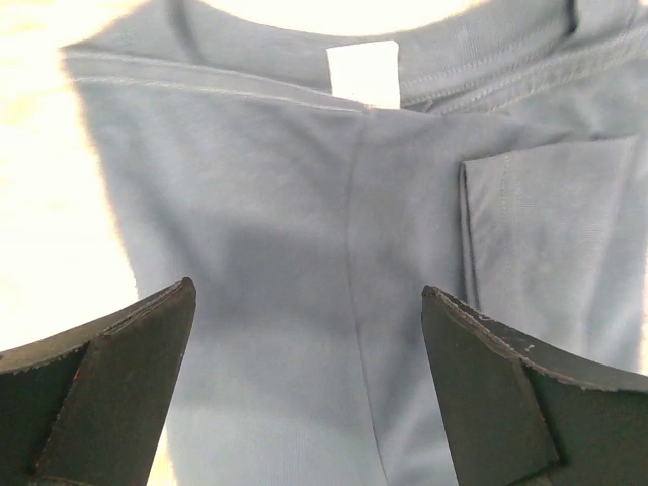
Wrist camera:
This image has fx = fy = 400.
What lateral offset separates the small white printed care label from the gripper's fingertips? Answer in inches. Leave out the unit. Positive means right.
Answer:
0.9
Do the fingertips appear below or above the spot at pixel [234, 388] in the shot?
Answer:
above
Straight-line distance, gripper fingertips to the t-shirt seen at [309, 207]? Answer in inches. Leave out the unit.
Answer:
1.7
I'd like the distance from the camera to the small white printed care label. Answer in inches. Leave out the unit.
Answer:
6.5
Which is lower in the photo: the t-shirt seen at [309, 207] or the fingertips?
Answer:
the fingertips
